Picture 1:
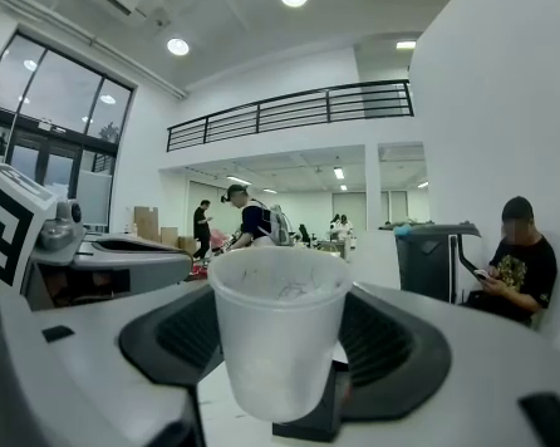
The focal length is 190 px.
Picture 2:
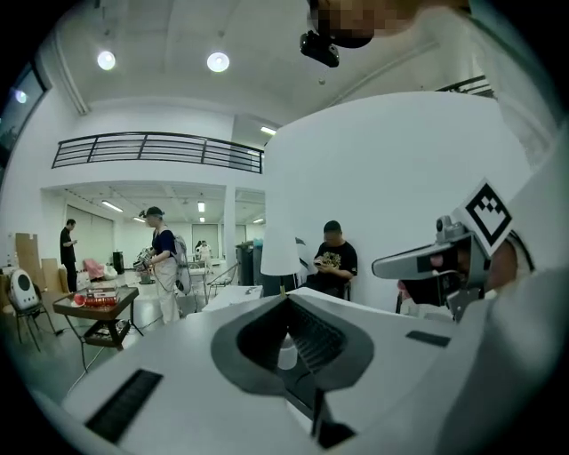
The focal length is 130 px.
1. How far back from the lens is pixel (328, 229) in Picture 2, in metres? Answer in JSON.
{"result_m": 1.36}
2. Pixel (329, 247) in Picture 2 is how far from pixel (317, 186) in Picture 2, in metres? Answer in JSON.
{"result_m": 0.96}
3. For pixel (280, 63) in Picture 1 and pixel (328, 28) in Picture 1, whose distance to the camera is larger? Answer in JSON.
{"result": "pixel (280, 63) in Picture 1"}
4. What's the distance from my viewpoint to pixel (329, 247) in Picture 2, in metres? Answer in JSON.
{"result_m": 1.47}
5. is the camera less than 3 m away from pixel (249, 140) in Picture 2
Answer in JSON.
{"result": false}
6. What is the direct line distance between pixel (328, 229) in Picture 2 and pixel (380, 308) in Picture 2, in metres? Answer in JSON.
{"result_m": 1.03}
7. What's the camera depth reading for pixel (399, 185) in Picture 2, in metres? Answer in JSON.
{"result_m": 1.02}
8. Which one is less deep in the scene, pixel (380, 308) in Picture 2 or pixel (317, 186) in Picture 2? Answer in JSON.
{"result": "pixel (380, 308) in Picture 2"}
